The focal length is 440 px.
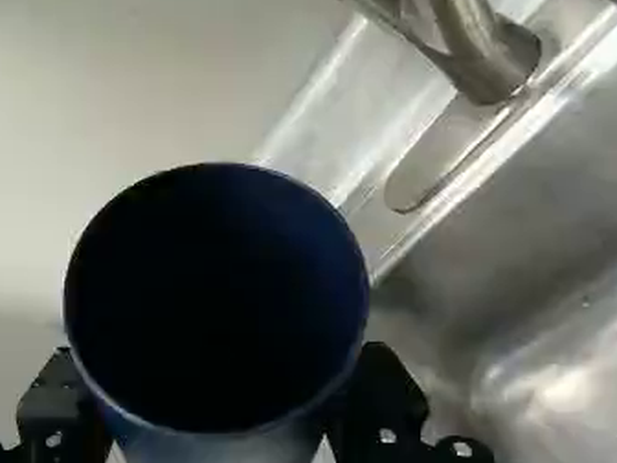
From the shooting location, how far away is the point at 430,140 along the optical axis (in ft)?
1.341

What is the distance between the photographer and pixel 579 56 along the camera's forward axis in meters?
0.333

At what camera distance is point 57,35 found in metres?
0.347

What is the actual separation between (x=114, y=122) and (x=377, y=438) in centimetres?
39.0

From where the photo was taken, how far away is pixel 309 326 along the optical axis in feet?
0.482

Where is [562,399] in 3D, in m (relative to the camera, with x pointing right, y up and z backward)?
(0.231, -0.158, -0.457)

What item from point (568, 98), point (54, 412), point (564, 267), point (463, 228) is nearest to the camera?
point (54, 412)

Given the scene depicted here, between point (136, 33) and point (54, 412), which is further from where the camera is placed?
point (136, 33)

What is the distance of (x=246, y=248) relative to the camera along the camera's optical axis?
0.142 meters

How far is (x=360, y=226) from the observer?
0.447 metres

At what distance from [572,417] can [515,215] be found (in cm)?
20.5

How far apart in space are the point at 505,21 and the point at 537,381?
1.096ft

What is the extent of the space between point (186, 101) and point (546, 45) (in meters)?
0.288

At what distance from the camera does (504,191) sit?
37.6 centimetres

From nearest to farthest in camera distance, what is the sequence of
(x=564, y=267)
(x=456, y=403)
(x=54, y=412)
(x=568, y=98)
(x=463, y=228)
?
(x=54, y=412), (x=568, y=98), (x=463, y=228), (x=564, y=267), (x=456, y=403)

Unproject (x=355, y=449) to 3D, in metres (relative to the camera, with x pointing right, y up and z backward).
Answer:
(0.013, -0.063, -0.130)

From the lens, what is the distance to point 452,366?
49.3cm

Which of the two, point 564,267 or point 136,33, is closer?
point 136,33

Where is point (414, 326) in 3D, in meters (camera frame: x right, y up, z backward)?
(0.099, -0.094, -0.457)

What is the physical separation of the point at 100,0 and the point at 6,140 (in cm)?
16.7

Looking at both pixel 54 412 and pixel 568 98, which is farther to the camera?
pixel 568 98

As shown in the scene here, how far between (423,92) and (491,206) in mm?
129

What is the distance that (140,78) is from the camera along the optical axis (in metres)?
0.391
